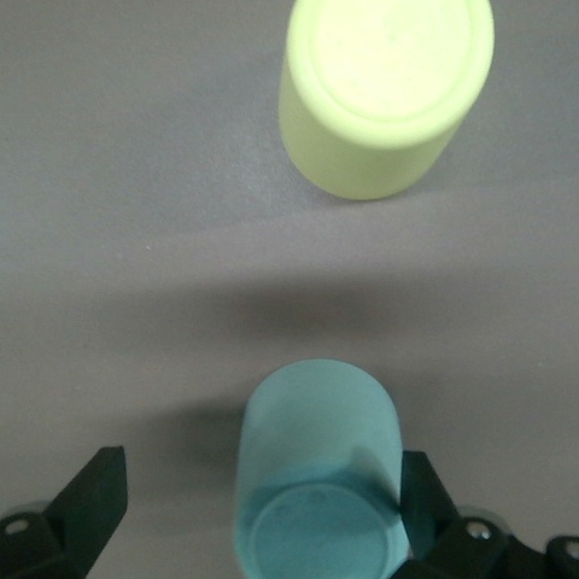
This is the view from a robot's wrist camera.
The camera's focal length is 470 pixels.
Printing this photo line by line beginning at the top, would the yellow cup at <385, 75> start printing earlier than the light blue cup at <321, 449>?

yes

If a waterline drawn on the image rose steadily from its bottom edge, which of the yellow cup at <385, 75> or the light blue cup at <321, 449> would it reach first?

the light blue cup

